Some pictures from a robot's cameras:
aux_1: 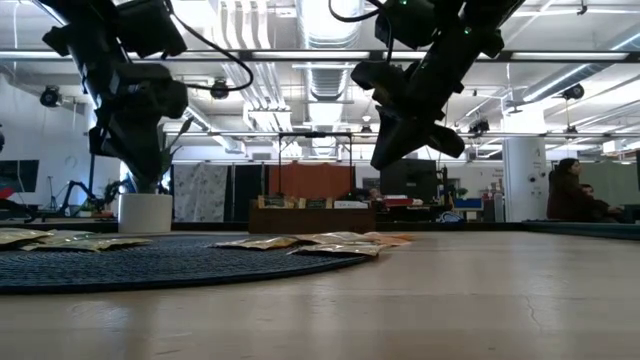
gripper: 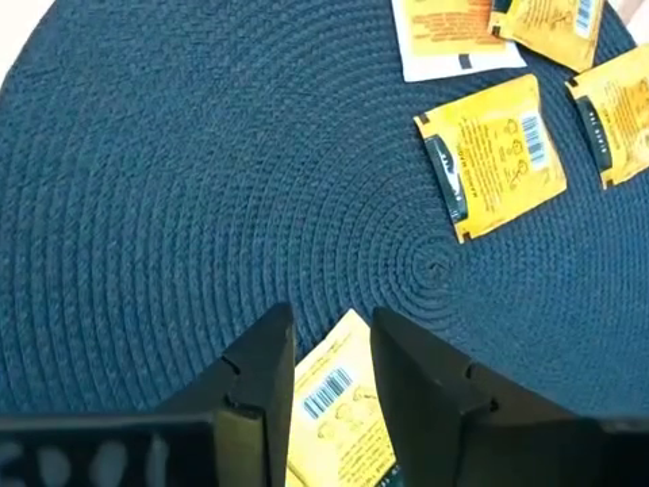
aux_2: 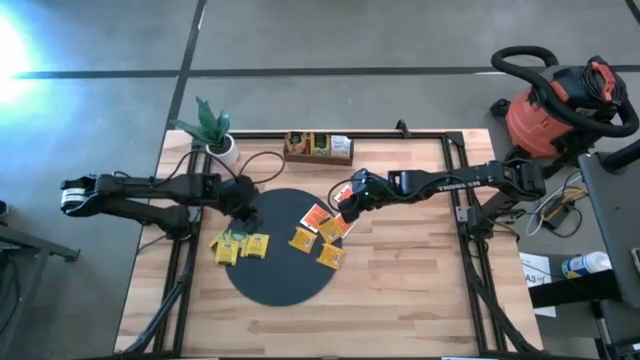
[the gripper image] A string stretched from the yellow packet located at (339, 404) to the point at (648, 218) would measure 221mm.
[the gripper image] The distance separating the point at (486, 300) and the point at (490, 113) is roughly 93mm.
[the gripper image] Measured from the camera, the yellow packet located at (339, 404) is 186mm away.
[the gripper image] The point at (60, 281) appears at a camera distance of 153mm.
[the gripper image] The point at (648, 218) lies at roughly 270mm from the camera.
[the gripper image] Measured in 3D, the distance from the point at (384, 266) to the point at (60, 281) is 133mm.
